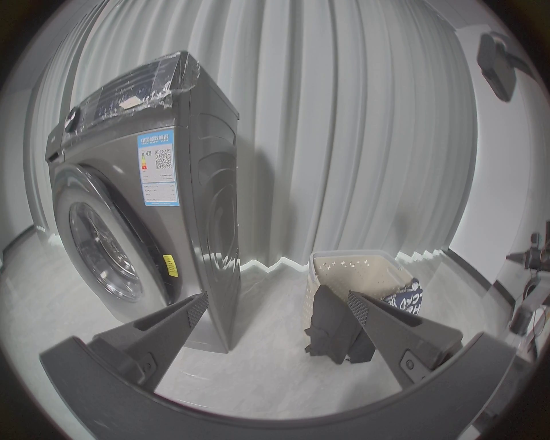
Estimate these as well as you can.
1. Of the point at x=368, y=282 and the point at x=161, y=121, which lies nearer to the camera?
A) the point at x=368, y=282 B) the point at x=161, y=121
B
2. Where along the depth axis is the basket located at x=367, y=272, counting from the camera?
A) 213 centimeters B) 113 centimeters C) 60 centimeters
C
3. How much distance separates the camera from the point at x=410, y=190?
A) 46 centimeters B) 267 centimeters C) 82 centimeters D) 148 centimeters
C
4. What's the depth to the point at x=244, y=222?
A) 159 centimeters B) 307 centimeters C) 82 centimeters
C
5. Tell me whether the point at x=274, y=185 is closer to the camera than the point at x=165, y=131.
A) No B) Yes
A
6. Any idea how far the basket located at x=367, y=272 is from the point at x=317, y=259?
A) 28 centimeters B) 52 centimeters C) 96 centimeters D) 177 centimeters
A
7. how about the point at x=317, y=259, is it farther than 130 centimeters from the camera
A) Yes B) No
B
